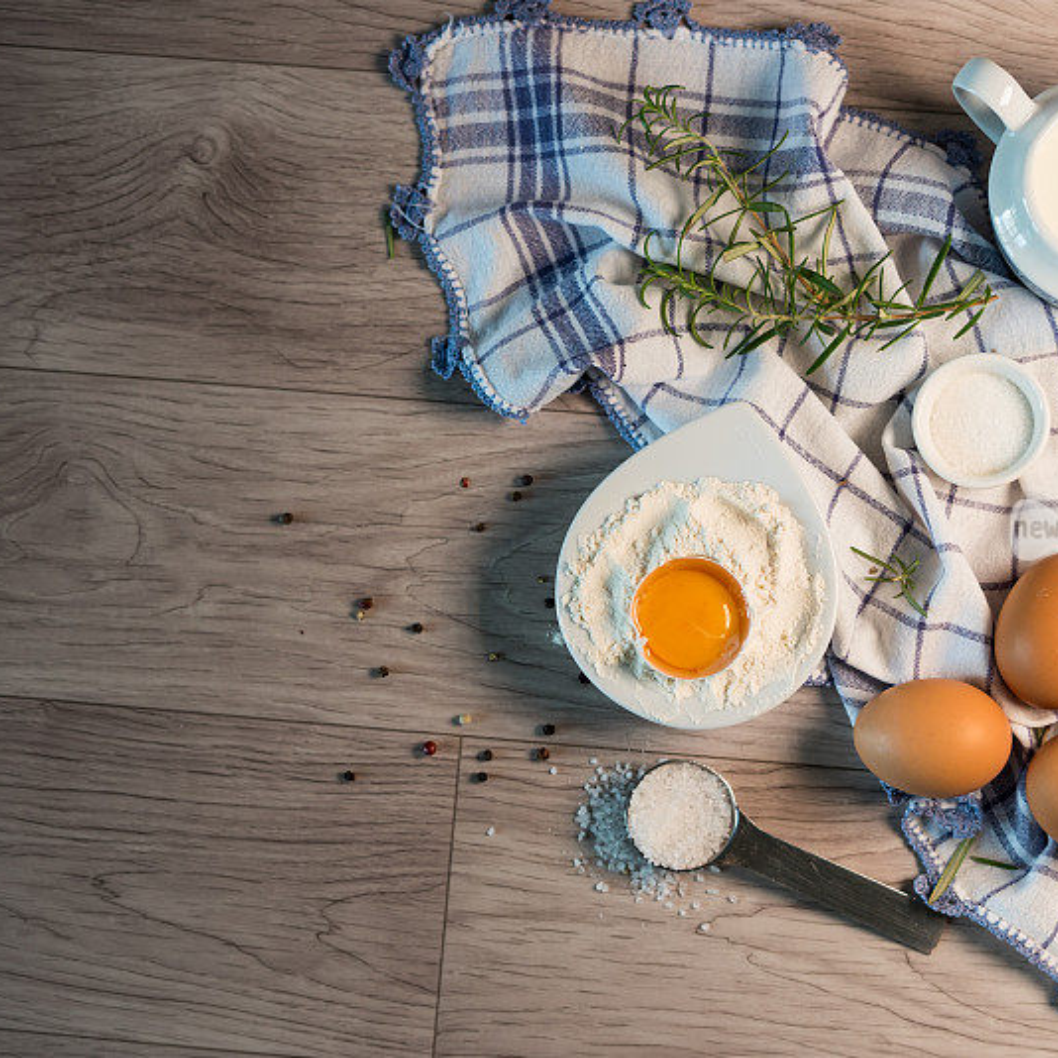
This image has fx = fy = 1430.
[request] is pixel column 205, row 345 further away than 1000 mm from cam
Yes or no?
[reply] No
[request] Determine whether the metal measuring spoon at column 813, row 876 is positioned at a distance of less than 890 mm from the camera. Yes or no?
[reply] Yes
[request] Can you tell how far the white bowl of flour at column 726, row 528 is from the camera?
[reply] 486 mm
[request] In this photo, does pixel column 377, row 773 lie less than 400 mm from the point the shot was taken from? Yes or no?
[reply] No
